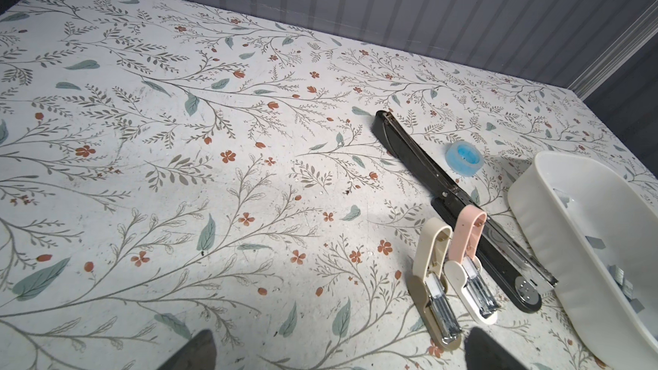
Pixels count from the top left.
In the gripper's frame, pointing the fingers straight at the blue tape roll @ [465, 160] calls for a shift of 184 mm to the right and 28 mm down.
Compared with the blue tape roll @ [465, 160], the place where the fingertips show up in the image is lower.
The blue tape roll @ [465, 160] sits 338 mm from the gripper's fingertips.
